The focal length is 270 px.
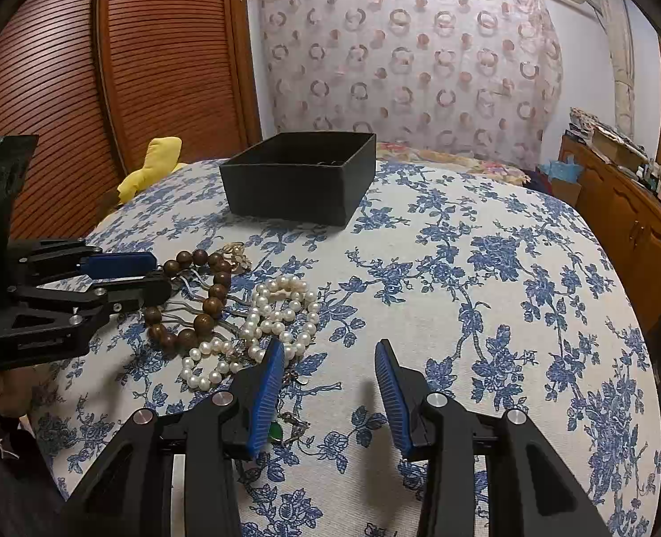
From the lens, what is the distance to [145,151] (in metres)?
0.769

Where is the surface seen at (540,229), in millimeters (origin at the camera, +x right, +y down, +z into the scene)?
(225, -44, 228)

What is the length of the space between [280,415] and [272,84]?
2.472 metres

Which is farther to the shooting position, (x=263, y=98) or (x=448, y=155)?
(x=263, y=98)

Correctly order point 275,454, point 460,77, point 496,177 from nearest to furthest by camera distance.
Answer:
point 275,454
point 496,177
point 460,77

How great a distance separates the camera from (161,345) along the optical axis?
149 mm

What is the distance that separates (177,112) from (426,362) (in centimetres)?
119.5

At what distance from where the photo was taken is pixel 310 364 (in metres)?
0.142

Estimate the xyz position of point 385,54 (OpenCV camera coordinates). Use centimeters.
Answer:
(39.7, -155.6, 151.5)

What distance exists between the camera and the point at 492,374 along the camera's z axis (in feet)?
0.409

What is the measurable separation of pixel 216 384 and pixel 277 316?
55 mm

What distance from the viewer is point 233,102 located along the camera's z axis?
1.138 m

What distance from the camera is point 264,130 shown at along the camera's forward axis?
2148mm

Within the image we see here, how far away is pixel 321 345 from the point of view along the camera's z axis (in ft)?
0.495

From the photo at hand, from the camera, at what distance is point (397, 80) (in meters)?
1.620

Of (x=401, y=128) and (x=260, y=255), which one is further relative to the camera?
(x=401, y=128)

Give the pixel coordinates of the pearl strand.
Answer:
(259,330)

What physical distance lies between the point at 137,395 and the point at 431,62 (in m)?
2.197
